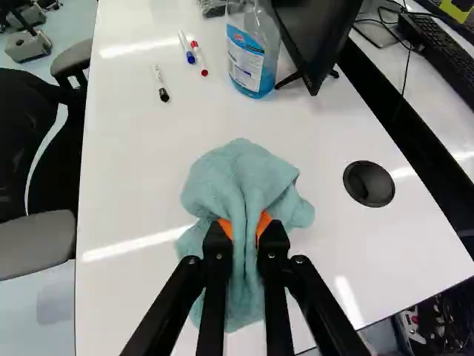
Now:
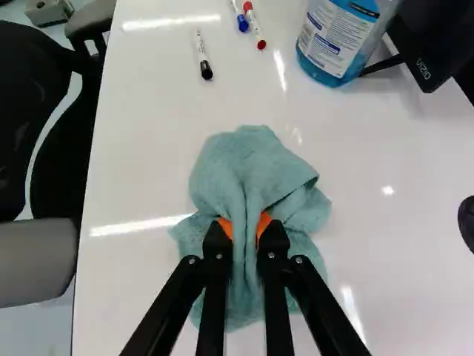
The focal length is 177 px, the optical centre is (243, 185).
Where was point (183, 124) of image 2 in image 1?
[148, 135]
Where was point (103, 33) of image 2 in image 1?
[83, 70]
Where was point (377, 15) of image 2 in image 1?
[262, 51]
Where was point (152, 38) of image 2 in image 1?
[122, 74]
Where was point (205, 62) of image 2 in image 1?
[163, 89]
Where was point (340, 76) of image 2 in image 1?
[257, 91]
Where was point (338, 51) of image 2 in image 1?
[250, 75]
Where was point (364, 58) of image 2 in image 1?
[271, 77]
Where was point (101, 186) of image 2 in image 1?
[90, 184]
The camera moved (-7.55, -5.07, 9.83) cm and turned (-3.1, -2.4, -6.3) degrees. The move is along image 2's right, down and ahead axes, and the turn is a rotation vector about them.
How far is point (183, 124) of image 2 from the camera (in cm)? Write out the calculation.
In image 1: (148, 135)
Lens distortion: small
Without the rotation = (148, 135) rotated by (3.1, 2.4, 6.3) degrees = (162, 116)
Parallax in x = 162 - 183 = -21 px
Pixels from centre = 162 - 243 = -81 px
Depth = (focal length * move right - pixels from centre * move ahead) / parallax = (177 * (-7.55) - (-81) * 9.83) / (-21) = (-1336.35 - (-796.23)) / (-21) = -540.12 / (-21) = 25.7 cm
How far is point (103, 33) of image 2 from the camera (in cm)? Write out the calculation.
In image 1: (83, 70)
Lens distortion: too large to triangulate
Depth ≈ 46.5 cm
